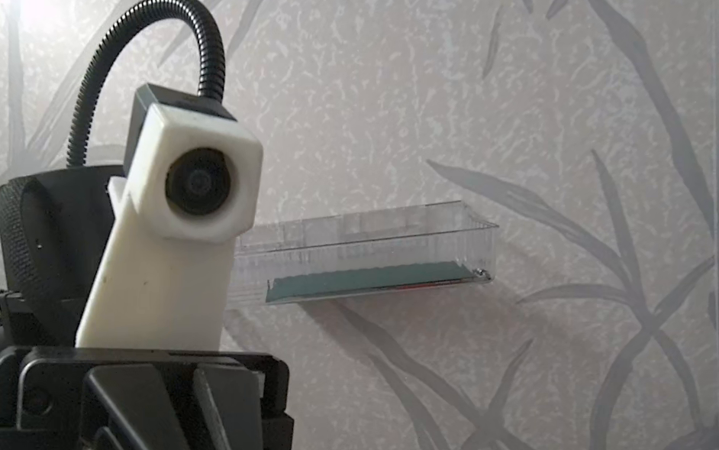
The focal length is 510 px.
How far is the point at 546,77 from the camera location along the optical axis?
68.7cm

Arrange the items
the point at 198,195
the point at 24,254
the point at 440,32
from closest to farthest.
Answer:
the point at 198,195
the point at 24,254
the point at 440,32

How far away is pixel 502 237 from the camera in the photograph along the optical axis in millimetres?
687

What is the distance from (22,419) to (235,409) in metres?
0.06

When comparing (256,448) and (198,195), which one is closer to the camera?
(256,448)

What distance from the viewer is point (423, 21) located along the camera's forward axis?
67.0 centimetres

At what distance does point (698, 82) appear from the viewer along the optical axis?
703 mm

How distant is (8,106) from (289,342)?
46.2 centimetres

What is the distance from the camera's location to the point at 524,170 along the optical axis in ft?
2.26

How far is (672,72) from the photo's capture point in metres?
0.70

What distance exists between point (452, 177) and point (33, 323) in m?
0.54

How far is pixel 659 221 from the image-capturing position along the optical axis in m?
0.70

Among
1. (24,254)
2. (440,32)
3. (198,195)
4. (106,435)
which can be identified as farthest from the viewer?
(440,32)

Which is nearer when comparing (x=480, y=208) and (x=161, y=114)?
(x=161, y=114)

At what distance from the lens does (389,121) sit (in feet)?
2.20

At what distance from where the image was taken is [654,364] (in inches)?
27.84

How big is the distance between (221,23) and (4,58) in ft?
0.91

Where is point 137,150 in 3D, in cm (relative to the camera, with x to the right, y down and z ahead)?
(-6.6, -2.0, 14.6)

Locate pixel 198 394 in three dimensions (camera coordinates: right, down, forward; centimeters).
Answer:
(-5.0, 4.9, 14.9)

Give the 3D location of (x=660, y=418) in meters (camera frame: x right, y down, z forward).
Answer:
(0.371, 0.234, 0.710)

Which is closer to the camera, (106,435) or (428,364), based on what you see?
(106,435)

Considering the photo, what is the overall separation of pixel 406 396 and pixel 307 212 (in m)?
0.26

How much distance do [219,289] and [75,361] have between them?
0.06 meters
